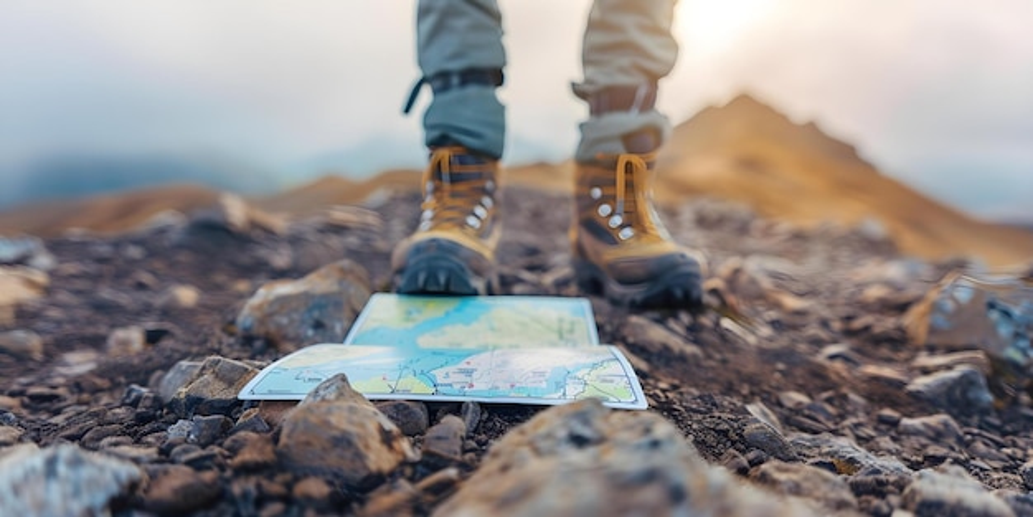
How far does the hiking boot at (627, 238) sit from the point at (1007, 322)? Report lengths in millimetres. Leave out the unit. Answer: 518
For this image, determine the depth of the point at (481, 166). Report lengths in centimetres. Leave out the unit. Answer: 108.6
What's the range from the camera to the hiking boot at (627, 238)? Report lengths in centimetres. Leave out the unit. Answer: 104.4
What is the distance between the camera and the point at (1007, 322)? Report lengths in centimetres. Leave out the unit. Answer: 110.1
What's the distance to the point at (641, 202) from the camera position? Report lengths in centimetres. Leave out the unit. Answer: 106.8
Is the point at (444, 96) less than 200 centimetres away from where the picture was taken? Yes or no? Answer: yes
